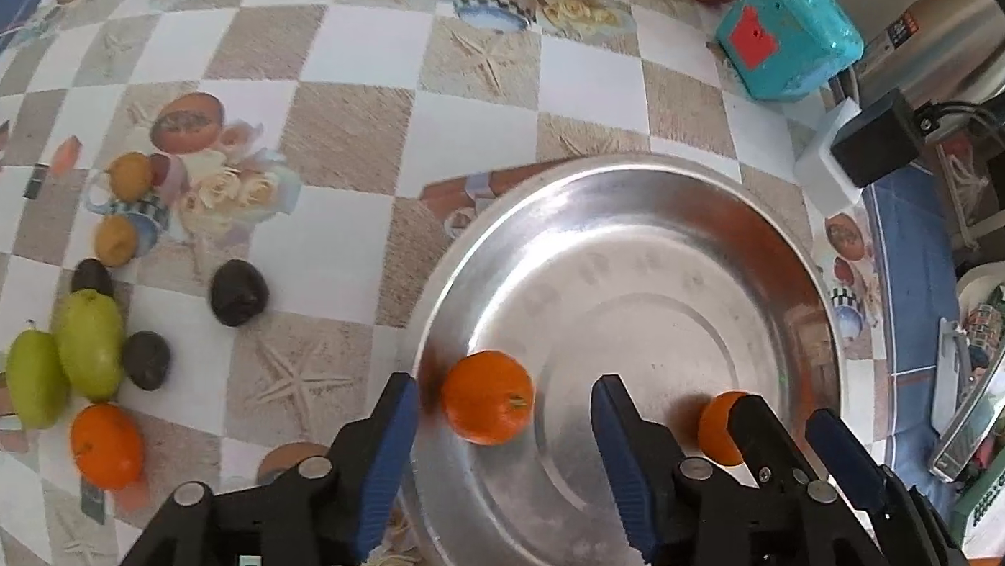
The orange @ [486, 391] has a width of 3 cm.
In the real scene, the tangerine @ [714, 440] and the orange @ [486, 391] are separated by 11 cm, point to point.
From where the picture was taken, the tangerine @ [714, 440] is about 17 cm away.
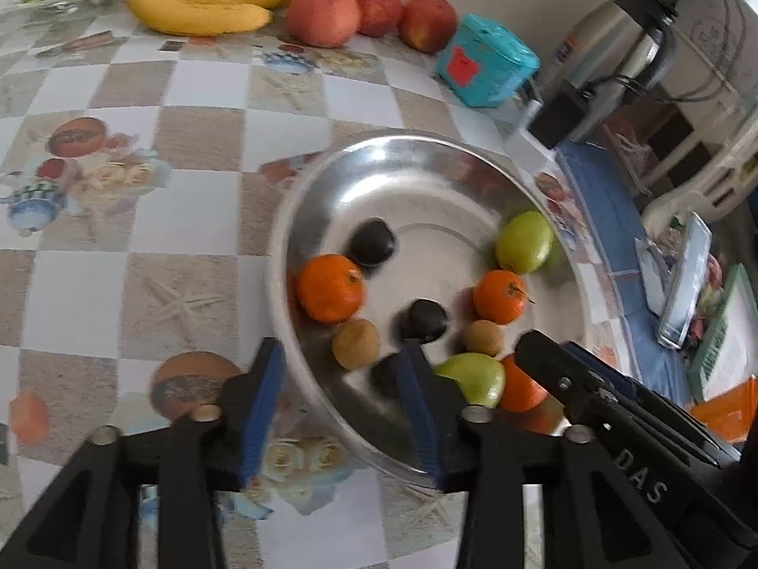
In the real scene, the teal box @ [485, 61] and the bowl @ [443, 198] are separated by 17 cm, point to point.
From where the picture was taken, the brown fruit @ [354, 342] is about 17 cm away.
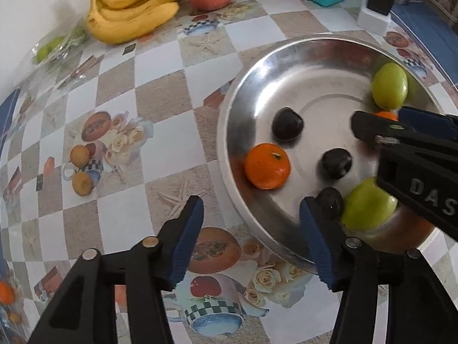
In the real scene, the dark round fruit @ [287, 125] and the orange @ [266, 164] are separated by 4 cm, point to point.
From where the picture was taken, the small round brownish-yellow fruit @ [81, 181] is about 18 cm away.
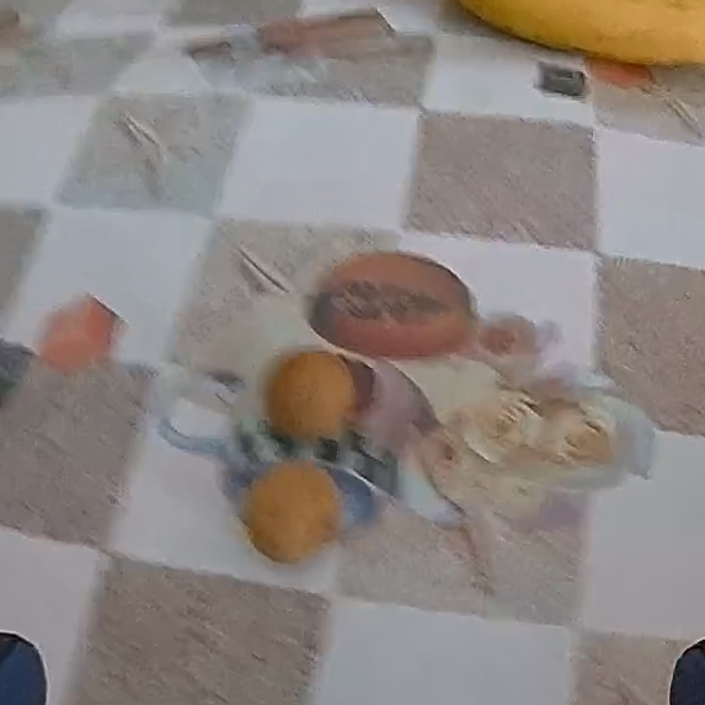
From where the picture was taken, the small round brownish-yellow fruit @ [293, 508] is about 19 cm away.
